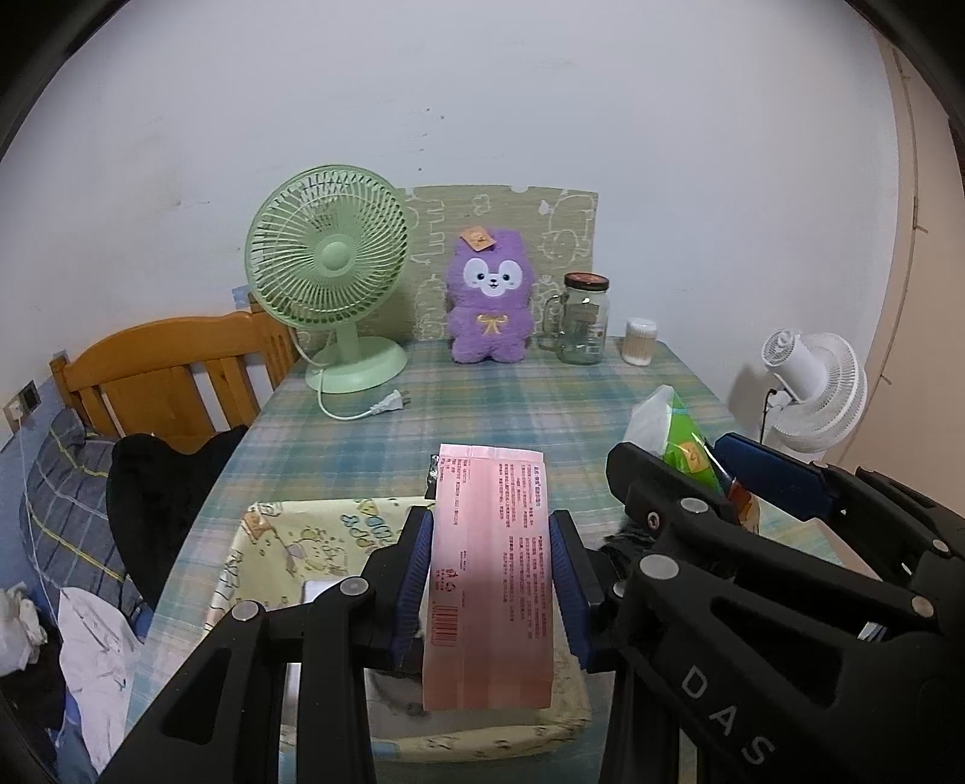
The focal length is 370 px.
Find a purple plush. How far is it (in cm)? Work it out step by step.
Position in the image: (490, 322)
Edge pixels: (449, 296), (529, 295)
Size in the image = sqrt((529 - 449)^2 + (296 - 295)^2) = 80 px
Real size ≈ 12.7 cm
Depth = focal length * real size / size in the image = 370 * 12.7 / 80 = 58.7 cm
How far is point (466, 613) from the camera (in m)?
0.100
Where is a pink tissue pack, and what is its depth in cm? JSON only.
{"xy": [490, 600], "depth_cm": 10.3}
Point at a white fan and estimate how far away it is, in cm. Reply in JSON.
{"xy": [795, 415], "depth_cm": 59.9}
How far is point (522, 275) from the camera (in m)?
0.552
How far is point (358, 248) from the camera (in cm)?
38.9
